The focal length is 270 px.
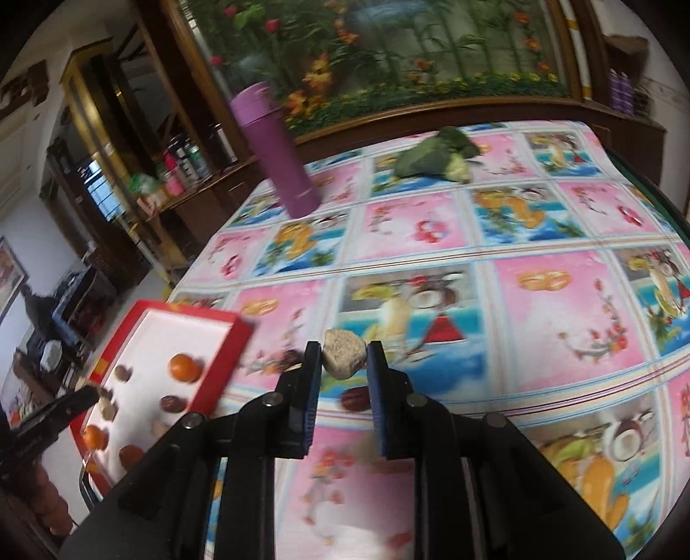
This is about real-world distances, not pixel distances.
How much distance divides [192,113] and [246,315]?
1568 mm

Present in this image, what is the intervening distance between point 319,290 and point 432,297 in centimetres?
11.4

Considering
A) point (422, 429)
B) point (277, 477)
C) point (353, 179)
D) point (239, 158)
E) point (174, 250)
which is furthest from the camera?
point (174, 250)

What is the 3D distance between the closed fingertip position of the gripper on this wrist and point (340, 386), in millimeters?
69

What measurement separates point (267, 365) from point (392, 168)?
0.368 meters

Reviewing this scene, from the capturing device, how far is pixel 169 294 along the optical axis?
2076mm

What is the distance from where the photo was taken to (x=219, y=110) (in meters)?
1.087

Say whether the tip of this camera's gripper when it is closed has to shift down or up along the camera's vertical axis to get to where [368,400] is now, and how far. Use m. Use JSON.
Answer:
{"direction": "down", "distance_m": 0.040}

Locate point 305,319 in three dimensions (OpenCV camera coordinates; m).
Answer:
(-0.035, 0.034, 0.249)

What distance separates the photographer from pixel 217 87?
3.348 ft

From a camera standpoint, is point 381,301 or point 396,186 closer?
point 381,301

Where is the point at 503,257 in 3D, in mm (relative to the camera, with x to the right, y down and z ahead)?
(150, -25, 214)

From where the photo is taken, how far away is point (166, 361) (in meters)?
0.262

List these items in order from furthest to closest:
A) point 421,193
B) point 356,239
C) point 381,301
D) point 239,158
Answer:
1. point 239,158
2. point 421,193
3. point 356,239
4. point 381,301

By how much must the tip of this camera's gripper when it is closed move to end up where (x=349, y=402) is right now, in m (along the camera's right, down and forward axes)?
(0.004, 0.042, 0.033)

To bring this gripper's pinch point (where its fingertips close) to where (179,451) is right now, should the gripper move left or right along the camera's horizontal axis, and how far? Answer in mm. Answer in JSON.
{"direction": "left", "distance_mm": 43}

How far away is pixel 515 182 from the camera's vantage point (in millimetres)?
292

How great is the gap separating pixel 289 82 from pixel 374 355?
1.382 m

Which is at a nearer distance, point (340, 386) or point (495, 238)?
point (340, 386)

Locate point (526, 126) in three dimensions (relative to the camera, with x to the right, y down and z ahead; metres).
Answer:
(0.339, -0.291, 0.334)

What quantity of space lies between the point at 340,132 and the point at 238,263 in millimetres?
989

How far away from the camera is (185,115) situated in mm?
1106

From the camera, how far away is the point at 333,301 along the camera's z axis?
25.3cm

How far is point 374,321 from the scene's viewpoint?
0.720 feet

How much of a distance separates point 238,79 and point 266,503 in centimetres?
158.7

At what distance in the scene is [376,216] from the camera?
338mm

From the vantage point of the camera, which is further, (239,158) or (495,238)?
(239,158)
